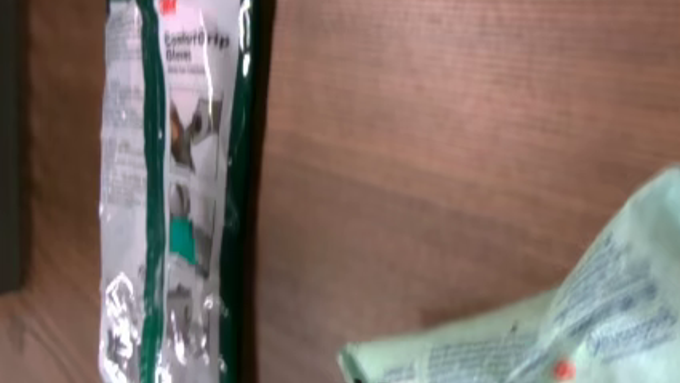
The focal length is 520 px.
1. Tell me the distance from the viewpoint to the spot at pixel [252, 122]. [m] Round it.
0.24 metres
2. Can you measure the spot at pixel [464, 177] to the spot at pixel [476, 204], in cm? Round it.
1 centimetre
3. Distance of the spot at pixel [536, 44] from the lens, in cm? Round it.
15 centimetres
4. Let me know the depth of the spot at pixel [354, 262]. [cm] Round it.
20 centimetres
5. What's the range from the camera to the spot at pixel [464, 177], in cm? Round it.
17 centimetres
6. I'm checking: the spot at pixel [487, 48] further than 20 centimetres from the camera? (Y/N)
N
